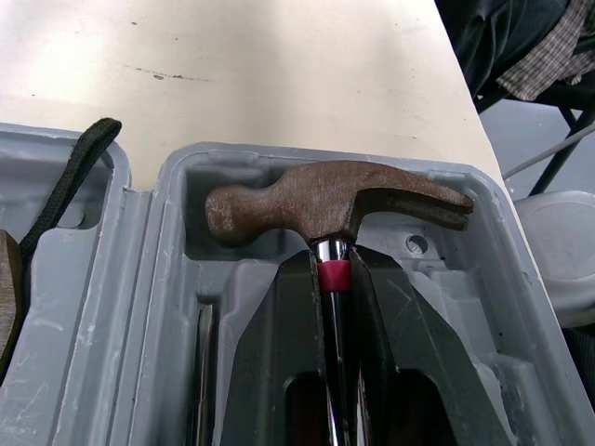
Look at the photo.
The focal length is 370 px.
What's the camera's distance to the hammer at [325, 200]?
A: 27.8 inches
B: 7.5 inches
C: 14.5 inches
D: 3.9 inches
D

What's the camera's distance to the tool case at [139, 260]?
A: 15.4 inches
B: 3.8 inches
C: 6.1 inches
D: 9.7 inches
B

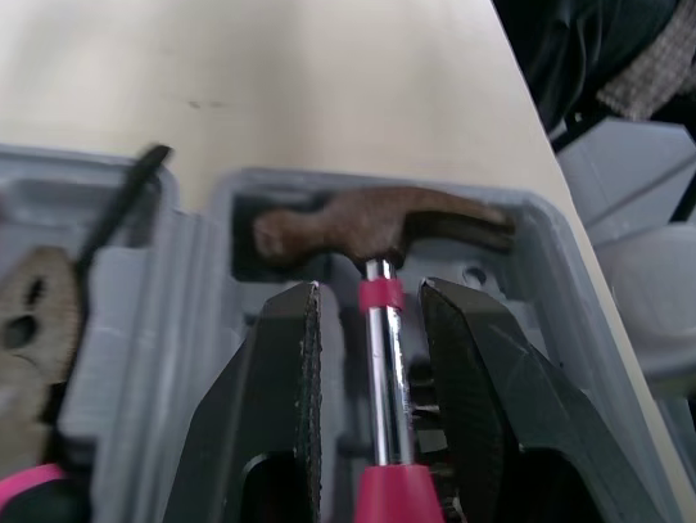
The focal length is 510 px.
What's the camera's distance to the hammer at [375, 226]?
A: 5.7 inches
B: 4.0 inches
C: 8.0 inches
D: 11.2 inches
A

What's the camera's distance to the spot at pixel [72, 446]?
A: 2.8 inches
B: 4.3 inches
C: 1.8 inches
B

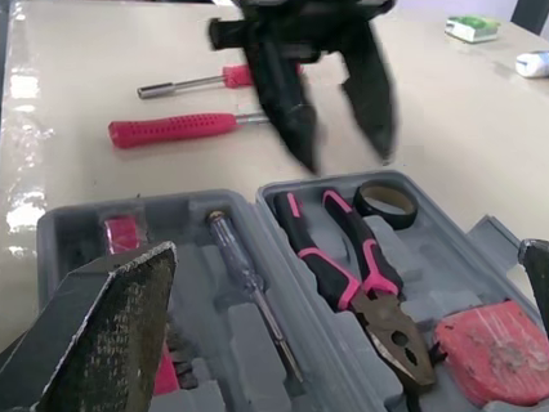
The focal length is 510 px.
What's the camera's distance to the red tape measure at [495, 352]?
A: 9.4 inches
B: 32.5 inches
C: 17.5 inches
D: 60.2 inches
A

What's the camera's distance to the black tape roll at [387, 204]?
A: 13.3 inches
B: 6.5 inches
A

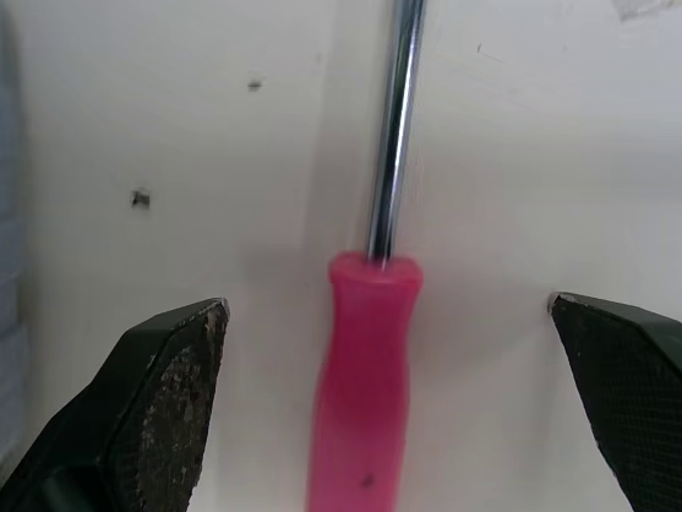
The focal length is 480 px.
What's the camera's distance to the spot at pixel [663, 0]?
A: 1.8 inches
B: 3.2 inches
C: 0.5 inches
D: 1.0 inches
B

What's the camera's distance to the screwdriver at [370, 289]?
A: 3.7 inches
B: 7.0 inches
A

